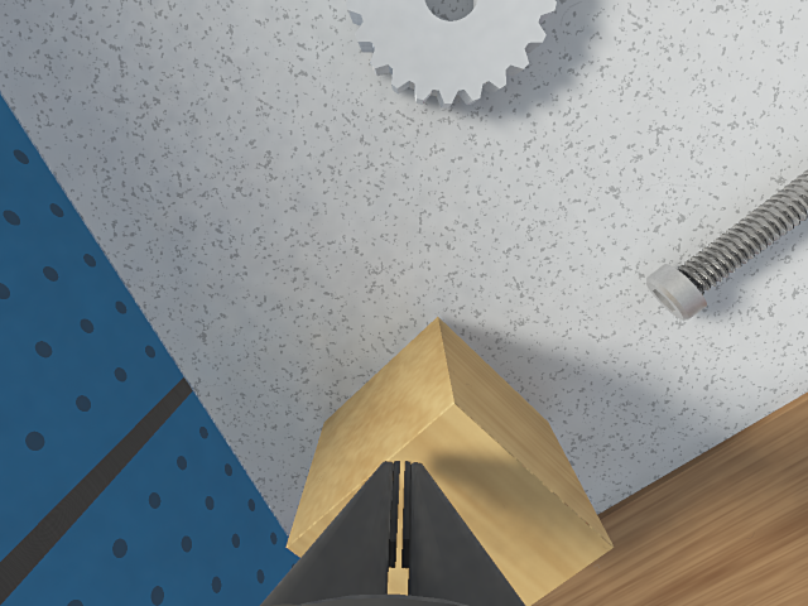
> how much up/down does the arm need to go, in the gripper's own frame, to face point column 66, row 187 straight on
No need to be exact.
up 2 in
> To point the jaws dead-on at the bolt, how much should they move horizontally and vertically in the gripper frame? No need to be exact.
right 4 in, up 2 in
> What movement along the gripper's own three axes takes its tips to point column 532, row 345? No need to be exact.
right 2 in, up 0 in, forward 3 in
